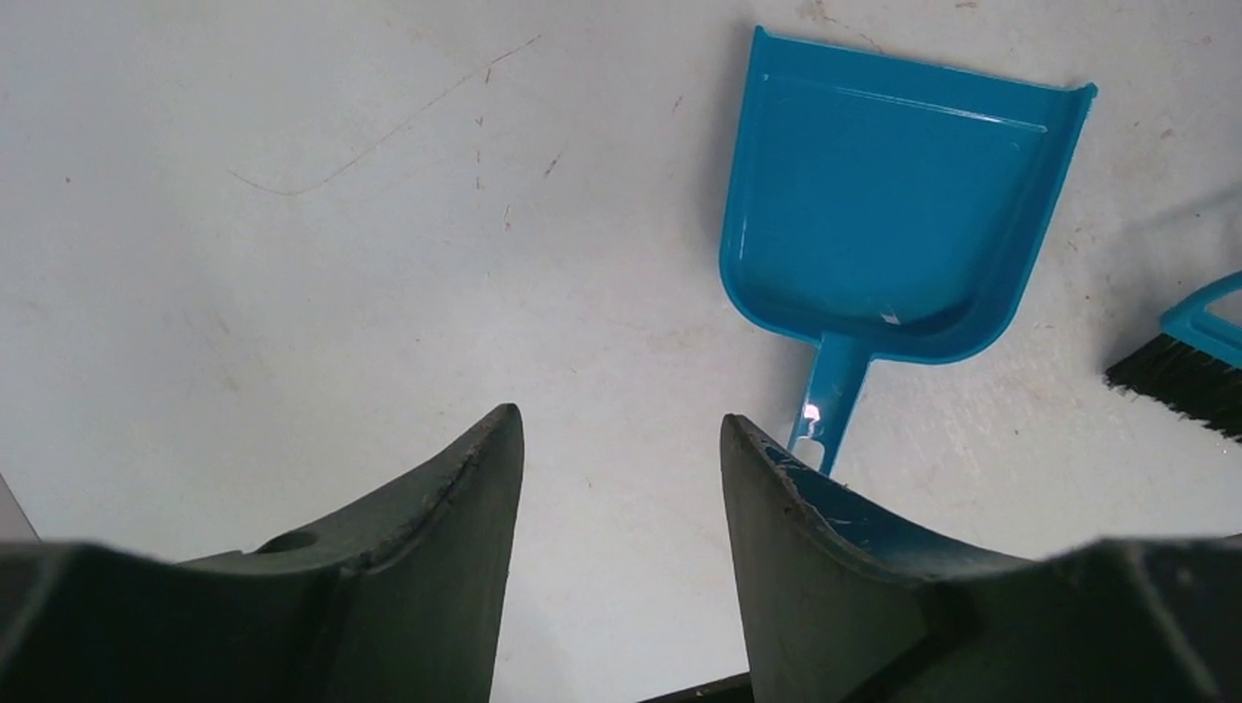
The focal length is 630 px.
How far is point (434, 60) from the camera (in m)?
0.275
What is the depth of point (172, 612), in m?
0.040
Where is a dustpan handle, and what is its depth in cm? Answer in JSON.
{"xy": [838, 372], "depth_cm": 25.9}
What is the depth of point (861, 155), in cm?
25.5
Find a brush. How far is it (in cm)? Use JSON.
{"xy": [1184, 369], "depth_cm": 24.7}
